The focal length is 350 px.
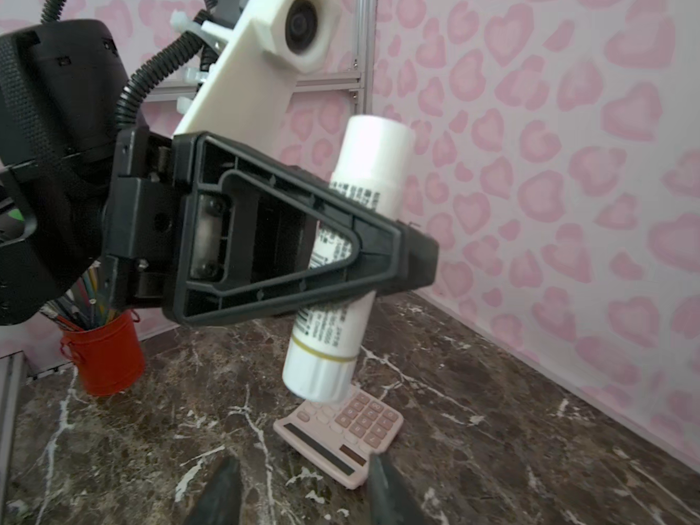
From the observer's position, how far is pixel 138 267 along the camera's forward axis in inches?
4.76

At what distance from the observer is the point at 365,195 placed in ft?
0.370

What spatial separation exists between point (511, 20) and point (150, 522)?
0.771 metres

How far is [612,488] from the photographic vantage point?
1.513 feet

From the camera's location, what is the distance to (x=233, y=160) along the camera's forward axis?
123mm

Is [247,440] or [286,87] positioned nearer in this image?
[286,87]

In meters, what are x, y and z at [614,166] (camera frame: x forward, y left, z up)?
(0.501, -0.336, 0.118)

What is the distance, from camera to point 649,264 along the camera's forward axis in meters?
0.501

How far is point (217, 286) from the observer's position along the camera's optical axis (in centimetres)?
11.8

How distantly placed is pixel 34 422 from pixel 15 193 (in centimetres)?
46.5

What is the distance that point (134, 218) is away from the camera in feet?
0.367

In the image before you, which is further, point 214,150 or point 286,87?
point 286,87

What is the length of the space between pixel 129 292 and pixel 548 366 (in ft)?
2.173

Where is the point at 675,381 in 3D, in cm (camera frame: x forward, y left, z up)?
(51.5, -40.5, -13.9)

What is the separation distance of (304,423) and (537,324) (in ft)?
1.355

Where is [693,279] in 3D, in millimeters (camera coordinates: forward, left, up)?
(475, -397, -17)

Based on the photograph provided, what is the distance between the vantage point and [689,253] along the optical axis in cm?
47.2

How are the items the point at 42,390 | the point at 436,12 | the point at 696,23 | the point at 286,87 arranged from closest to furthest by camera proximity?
the point at 286,87 → the point at 696,23 → the point at 42,390 → the point at 436,12

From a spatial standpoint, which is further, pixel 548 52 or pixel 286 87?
pixel 548 52

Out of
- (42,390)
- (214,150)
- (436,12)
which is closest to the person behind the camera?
(214,150)

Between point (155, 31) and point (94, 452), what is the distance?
58.4 centimetres

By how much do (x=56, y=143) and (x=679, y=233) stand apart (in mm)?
616

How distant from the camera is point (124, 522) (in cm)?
36.6
